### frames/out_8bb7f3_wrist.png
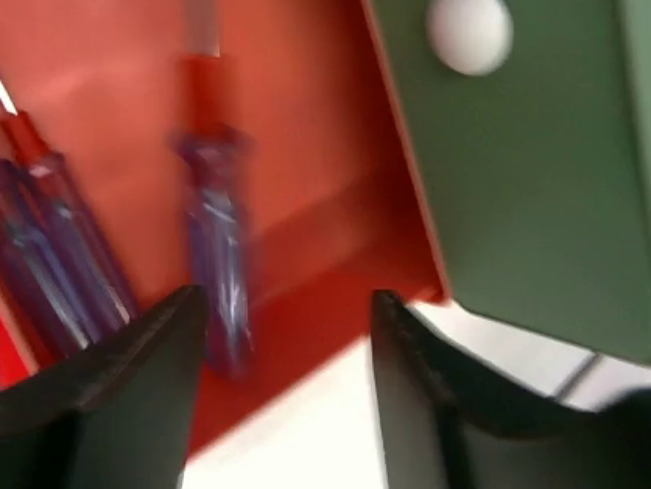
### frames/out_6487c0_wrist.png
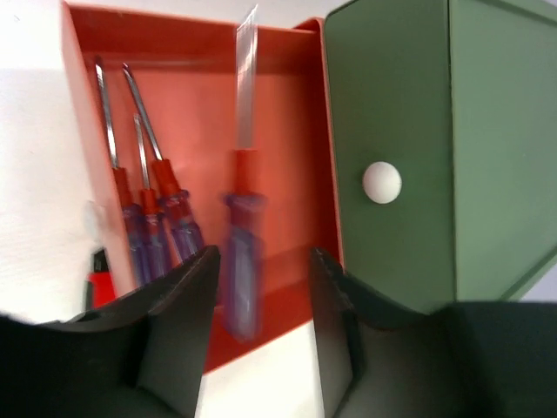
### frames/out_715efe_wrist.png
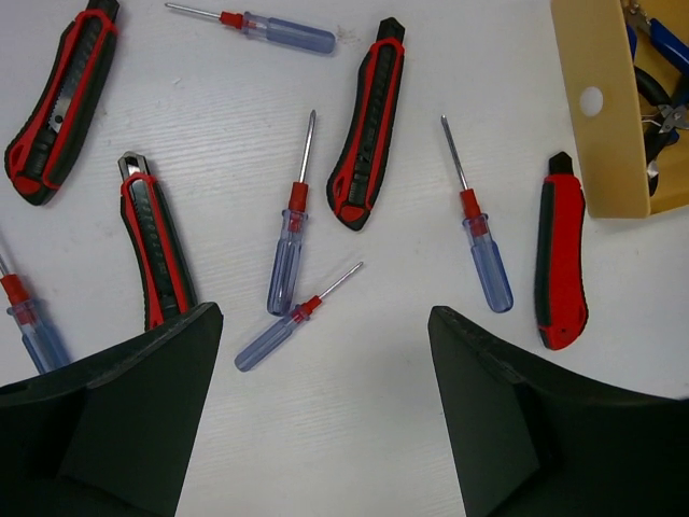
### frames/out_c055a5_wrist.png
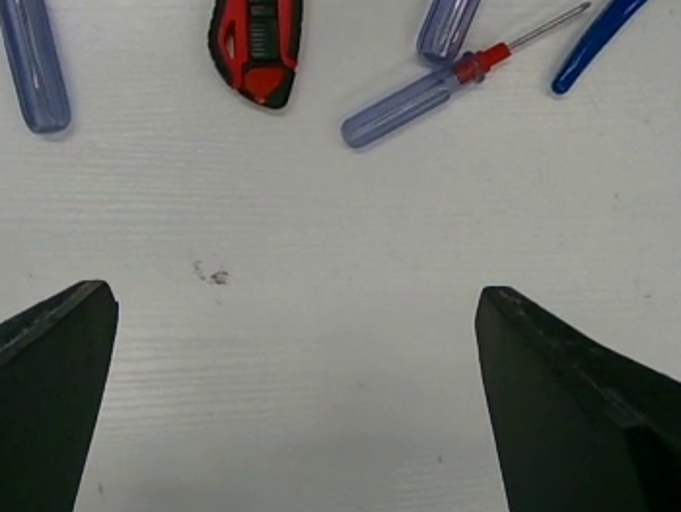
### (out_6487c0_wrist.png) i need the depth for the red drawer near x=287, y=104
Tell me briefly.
Close to 266 mm.

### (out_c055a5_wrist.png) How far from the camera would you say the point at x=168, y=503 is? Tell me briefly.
Looks like 371 mm.

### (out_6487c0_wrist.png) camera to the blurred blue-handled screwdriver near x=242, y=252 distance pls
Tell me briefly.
163 mm.

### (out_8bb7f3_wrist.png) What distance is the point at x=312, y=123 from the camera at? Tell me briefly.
About 249 mm from the camera.

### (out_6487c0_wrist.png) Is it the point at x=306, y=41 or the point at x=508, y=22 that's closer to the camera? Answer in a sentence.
That's the point at x=508, y=22.

